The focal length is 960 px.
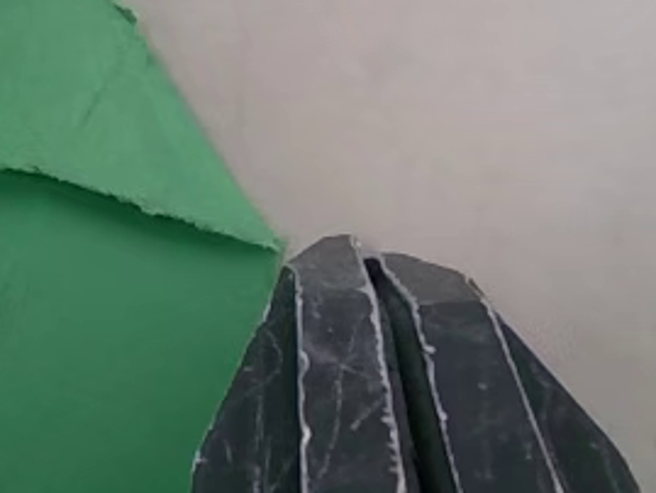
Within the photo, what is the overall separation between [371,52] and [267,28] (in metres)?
0.015

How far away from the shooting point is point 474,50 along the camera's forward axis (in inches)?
4.61

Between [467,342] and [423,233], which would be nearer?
[467,342]

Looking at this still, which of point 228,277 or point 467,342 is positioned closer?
point 467,342

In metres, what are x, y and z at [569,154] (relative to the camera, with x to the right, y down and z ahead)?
(0.027, -0.010, 0.108)

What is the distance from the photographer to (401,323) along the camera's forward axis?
76 millimetres

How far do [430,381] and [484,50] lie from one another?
0.195 ft

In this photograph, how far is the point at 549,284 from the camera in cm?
10.1

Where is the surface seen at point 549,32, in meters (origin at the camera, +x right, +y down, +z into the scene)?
(0.027, -0.026, 0.116)

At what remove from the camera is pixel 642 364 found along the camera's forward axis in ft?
0.315

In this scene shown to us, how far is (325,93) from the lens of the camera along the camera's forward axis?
11.8 cm

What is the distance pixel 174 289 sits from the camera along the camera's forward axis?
0.346 ft

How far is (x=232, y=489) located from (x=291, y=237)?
0.043 meters

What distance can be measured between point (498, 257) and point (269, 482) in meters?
0.047

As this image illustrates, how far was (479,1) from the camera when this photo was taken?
0.393 ft

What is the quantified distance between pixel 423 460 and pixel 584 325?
0.039m

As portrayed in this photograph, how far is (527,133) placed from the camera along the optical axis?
0.111 m

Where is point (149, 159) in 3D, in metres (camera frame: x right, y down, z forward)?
(-0.021, -0.010, 0.111)

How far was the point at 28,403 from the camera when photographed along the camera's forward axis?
10.1 cm
